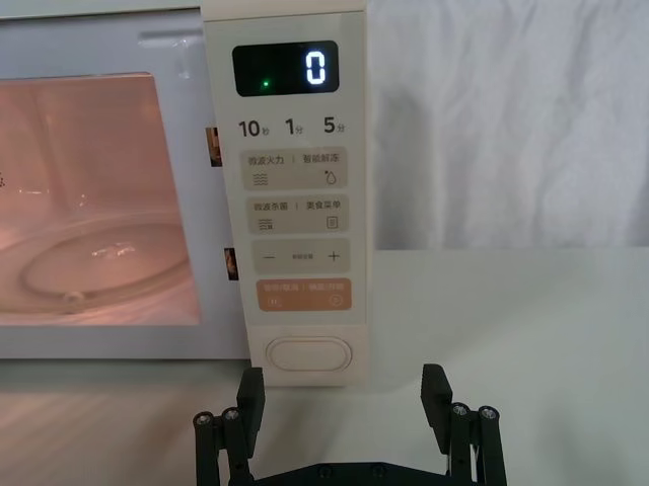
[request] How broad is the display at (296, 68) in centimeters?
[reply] 2.4 cm
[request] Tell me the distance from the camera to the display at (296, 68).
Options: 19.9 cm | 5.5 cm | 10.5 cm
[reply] 19.9 cm
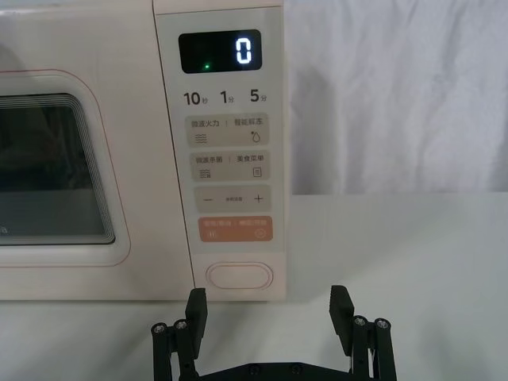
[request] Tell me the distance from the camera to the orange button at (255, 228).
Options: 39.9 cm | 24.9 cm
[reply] 24.9 cm
